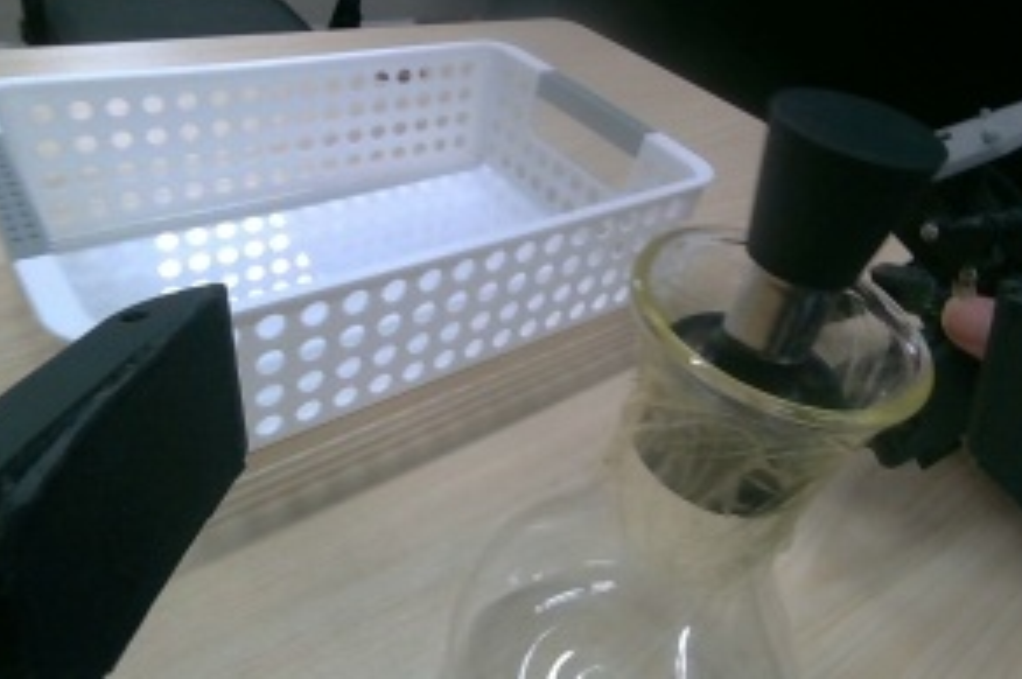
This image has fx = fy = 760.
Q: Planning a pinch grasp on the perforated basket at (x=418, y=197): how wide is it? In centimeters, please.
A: about 24.7 cm
